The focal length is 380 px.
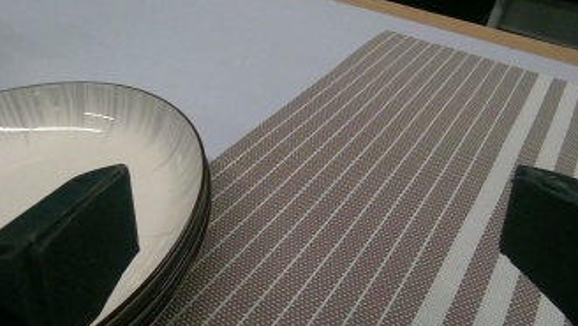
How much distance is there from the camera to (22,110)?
0.232 m

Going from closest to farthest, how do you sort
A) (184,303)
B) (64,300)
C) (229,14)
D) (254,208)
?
1. (64,300)
2. (184,303)
3. (254,208)
4. (229,14)

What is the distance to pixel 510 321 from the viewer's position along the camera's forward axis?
0.568 ft

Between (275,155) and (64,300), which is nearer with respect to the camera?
(64,300)

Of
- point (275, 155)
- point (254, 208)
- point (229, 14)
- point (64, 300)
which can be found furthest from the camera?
point (229, 14)

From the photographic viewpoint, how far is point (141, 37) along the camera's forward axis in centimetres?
38.5

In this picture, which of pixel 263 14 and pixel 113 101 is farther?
pixel 263 14

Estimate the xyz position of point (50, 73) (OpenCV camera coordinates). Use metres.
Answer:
(-0.207, -0.078, 0.330)

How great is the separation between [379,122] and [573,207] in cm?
21.7

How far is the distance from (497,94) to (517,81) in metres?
0.034

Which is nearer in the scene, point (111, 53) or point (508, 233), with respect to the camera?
point (508, 233)

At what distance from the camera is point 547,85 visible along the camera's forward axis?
12.89 inches

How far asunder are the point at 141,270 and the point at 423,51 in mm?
319

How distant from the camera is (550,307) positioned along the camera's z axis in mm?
178

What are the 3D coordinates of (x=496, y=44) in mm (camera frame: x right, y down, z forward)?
(209, -119, 388)

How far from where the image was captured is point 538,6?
1.372m

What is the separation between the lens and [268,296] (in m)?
0.181

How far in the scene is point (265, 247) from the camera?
0.663 feet

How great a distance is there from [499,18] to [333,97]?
4.875 feet

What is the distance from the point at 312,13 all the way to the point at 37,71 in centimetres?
28.5

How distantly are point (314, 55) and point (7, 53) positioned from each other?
0.936 feet

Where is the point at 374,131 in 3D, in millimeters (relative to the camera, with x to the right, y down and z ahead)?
(61, -23, 276)

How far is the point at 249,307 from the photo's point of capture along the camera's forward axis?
0.177 m
